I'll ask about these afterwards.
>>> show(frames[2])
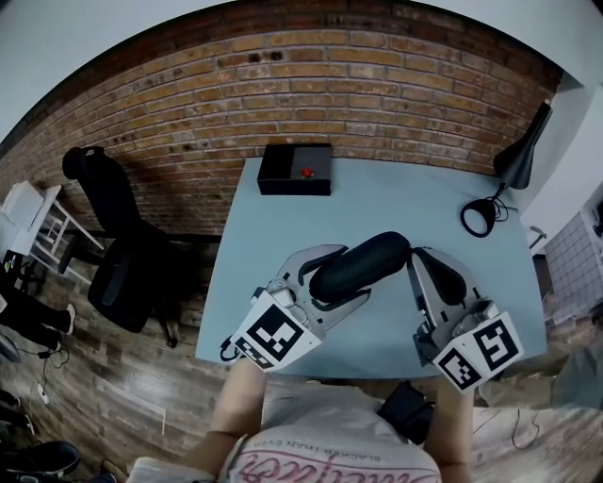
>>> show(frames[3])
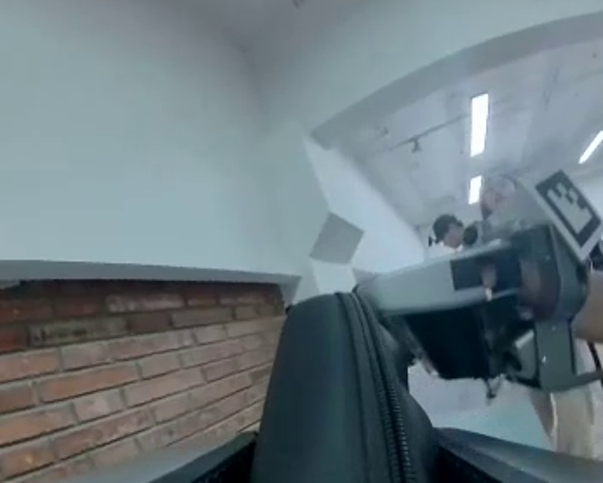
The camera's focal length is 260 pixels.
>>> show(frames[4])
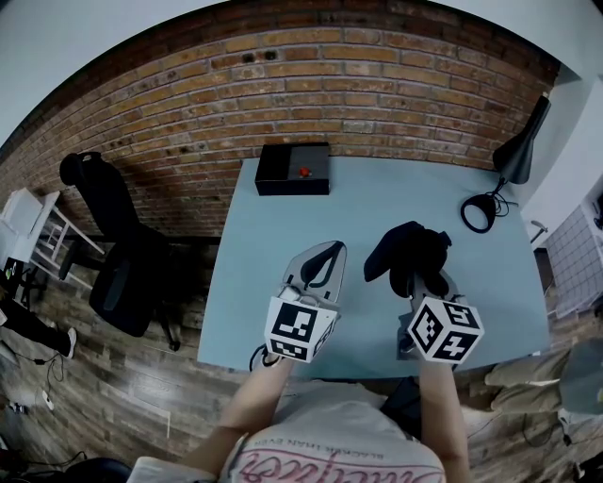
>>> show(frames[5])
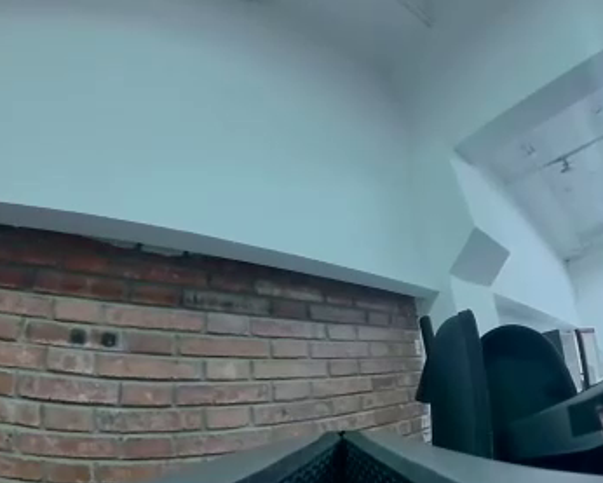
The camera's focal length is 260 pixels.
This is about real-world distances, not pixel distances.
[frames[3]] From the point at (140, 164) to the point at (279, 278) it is 64 cm.
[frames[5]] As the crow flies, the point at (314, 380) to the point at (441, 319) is 61 cm.
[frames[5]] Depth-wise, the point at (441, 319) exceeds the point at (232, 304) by 25 cm.
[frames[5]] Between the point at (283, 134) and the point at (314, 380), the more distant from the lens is the point at (283, 134).
